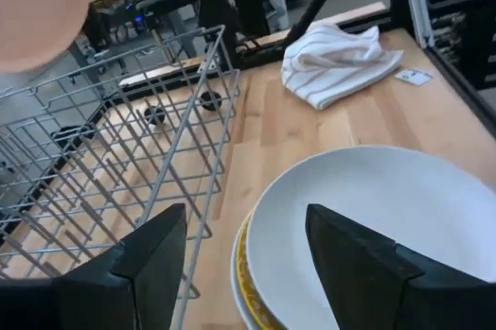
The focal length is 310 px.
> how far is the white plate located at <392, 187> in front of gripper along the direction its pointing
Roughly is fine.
~16 cm
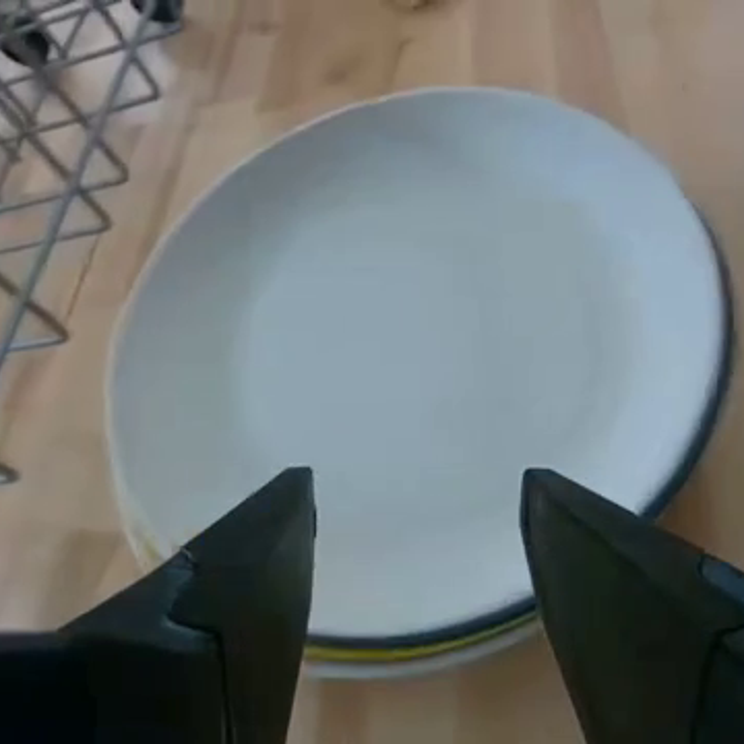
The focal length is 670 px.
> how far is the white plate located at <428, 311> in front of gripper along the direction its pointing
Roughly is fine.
~13 cm
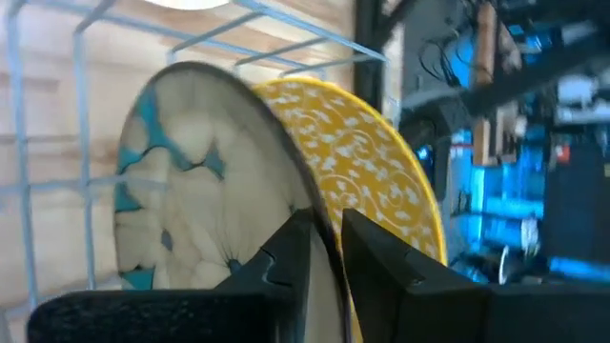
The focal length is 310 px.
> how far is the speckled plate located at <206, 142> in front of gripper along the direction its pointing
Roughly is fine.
~6 cm
